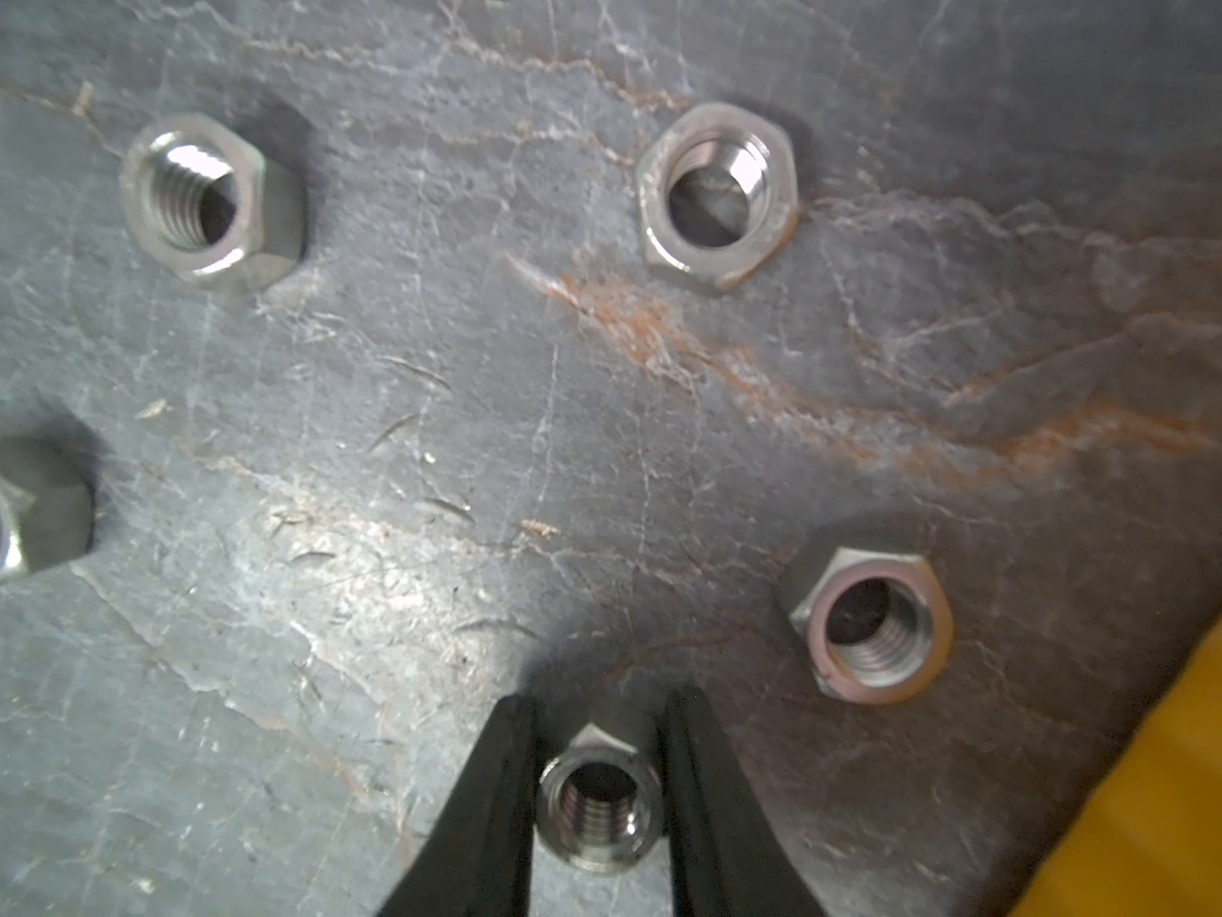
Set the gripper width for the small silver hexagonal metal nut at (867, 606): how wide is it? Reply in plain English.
The breadth of the small silver hexagonal metal nut at (867, 606) is about 1 inch.
